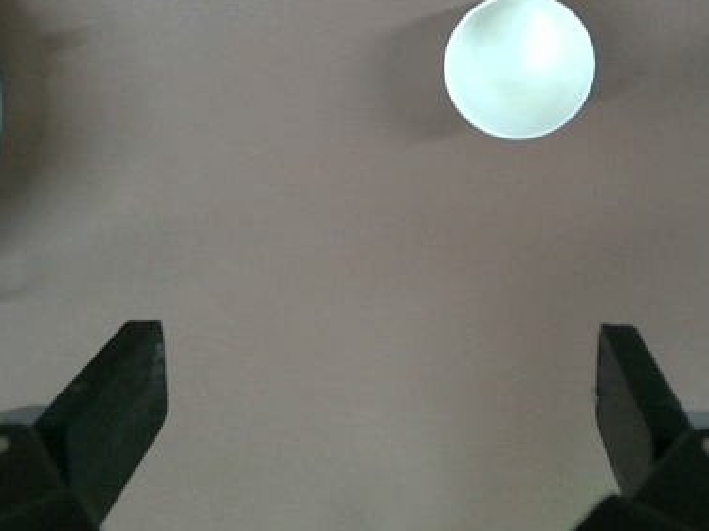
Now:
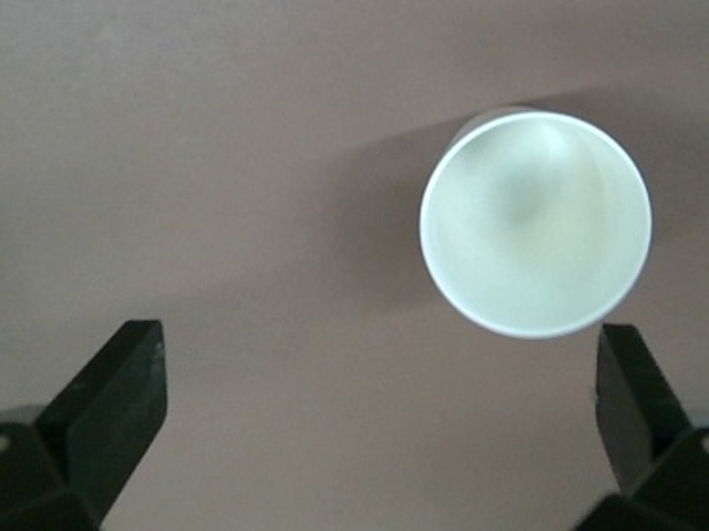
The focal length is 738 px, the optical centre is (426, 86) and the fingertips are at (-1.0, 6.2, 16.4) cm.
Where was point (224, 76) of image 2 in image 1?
out of view
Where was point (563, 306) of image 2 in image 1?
[537, 124]
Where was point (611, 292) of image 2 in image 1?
[566, 115]
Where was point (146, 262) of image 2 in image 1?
[249, 109]
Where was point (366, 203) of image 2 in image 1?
[404, 62]
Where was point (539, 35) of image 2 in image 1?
out of view
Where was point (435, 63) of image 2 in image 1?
out of view
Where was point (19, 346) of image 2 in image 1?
[164, 169]
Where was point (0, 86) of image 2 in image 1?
out of view
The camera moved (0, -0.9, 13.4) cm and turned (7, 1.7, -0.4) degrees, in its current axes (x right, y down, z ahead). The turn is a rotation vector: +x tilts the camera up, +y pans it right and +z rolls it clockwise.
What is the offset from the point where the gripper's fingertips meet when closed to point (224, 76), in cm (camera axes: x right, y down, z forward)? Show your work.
In image 1: out of view, so can't triangulate
Depth ≈ 32.0 cm
Right of the camera = (x - centre x) × depth / focal length = (224 - 426) × 32.0 / 738 = -8.8 cm
Down from the camera = (y - centre y) × depth / focal length = (76 - 86) × 32.0 / 738 = -0.4 cm
From the fingertips = (right, down, depth) - fingertips = (-8.8, -0.4, 32.0) - (-1.0, 6.2, 16.4) = (-7.8, -6.6, 15.6) cm
Between the fingers? no
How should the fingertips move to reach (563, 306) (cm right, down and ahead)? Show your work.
In image 1: (537, 124)
Lens distortion: small
Corrected for the turn = (537, 124) rotated by (-7, -1.7, 0.4) degrees = (515, 216)
Disparity in y = 216 - 306 = -90 px
Pixels from centre = 216 - 86 = 130 px
Depth = (focal length × move down - pixels from centre × move ahead) / disparity = (738 × (-0.9) - 130 × 13.4) / (-90) = (-664.2 - 1742) / (-90) = -2406.2 / (-90) = 26.7 cm
Right of the camera = (x - centre x) × depth / focal length = (563 - 426) × 26.7 / 738 = 5.0 cm
Down from the camera = (y - centre y) × depth / focal length = (306 - 86) × 26.7 / 738 = 8.0 cm
From the fingertips = (right, down, depth) - fingertips = (5.0, 8.0, 26.7) - (-1.0, 6.2, 16.4) = (6.0, 1.8, 10.3) cm
Between the fingers? no
